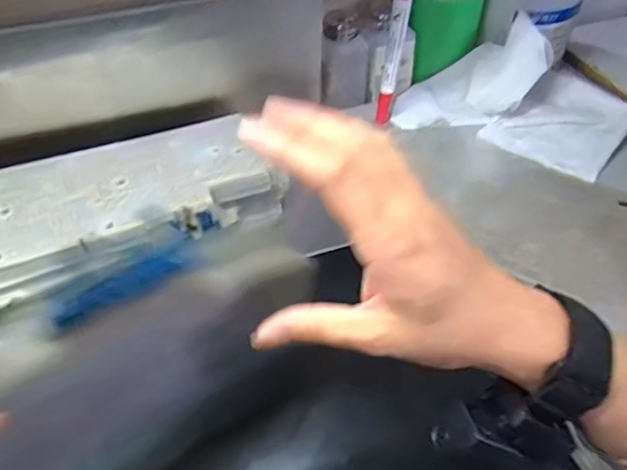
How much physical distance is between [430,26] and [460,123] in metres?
0.113

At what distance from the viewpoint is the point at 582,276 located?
0.468m

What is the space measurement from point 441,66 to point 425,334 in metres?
0.487

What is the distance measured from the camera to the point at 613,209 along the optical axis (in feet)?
1.746

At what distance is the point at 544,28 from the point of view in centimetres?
62.7

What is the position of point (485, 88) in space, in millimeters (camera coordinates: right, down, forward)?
(198, -169, 640)

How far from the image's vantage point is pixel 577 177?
572 mm

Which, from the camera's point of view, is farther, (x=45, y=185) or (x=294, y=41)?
(x=294, y=41)

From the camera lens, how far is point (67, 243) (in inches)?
16.56

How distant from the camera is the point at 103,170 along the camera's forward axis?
0.477 metres

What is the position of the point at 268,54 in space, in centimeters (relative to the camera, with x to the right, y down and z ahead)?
(-4.6, -18.6, 56.5)

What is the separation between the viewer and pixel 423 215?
0.249 meters

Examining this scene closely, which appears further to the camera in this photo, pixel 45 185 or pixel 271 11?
pixel 271 11

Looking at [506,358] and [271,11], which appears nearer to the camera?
[506,358]

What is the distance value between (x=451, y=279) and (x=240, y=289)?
112mm

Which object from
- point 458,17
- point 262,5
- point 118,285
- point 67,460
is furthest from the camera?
point 458,17

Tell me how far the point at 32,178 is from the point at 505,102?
499 millimetres

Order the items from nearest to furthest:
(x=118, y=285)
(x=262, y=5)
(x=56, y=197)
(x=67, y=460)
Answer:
(x=118, y=285) → (x=67, y=460) → (x=56, y=197) → (x=262, y=5)

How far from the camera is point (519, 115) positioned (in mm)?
643

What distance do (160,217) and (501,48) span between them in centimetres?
42.7

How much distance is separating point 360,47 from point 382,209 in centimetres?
42.8

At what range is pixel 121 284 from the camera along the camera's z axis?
23.0 cm

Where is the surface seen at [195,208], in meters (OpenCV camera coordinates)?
(-0.096, -0.022, 0.442)
